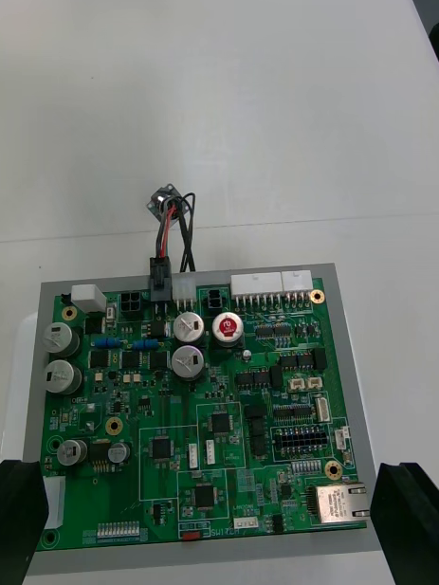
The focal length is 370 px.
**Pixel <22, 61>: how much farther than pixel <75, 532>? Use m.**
My estimate is 0.344 m.

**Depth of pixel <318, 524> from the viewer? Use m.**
I'd estimate 0.193 m.

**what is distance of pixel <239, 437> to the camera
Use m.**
Depth: 0.210 m.

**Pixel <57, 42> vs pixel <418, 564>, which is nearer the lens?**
I'd say pixel <418, 564>.

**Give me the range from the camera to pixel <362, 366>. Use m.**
The camera is 0.360 m from pixel <362, 366>.

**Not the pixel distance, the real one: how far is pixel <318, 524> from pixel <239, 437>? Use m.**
Around 0.059 m, point to point.

